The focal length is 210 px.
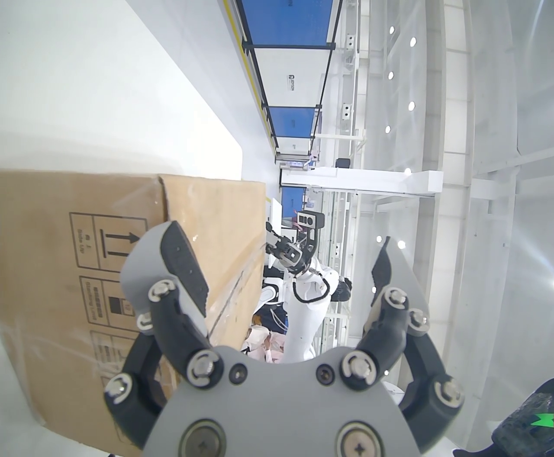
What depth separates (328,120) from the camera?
5.906 m

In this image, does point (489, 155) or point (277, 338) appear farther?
point (489, 155)

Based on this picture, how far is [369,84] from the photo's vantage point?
5.756 metres

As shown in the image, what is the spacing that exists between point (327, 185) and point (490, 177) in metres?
3.815

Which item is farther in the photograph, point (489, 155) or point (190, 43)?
point (489, 155)

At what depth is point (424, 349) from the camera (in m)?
0.069

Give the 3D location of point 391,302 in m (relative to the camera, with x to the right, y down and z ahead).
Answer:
(0.040, 0.028, 0.076)

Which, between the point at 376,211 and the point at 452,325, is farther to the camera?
the point at 376,211

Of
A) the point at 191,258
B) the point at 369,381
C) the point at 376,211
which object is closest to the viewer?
the point at 369,381

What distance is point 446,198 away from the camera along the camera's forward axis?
440.7 centimetres

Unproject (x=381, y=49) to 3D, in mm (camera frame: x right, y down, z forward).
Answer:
(2720, -4974, 5430)

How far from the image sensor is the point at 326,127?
6001 mm

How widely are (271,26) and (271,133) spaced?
2.742 metres

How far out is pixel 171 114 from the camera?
33.9cm

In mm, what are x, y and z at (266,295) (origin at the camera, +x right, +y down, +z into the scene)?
(-160, 666, 2060)

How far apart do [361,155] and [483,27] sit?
12.182ft

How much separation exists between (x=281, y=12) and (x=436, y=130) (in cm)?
429.7

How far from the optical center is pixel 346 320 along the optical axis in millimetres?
6549

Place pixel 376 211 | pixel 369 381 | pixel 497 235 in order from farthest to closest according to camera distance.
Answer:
pixel 376 211 → pixel 497 235 → pixel 369 381

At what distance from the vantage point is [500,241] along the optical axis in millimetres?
3641

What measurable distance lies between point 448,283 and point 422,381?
573.1 cm

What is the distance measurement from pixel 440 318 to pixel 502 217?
2.422m

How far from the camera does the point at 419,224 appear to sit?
17.109 ft
